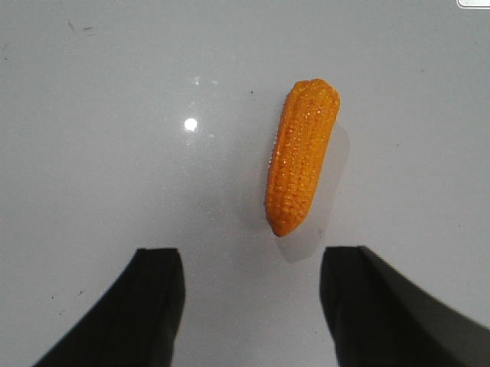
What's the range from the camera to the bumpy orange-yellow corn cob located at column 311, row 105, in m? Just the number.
0.308
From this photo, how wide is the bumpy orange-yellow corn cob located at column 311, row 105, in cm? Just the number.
4.0
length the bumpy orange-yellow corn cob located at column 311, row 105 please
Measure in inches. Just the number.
5.3
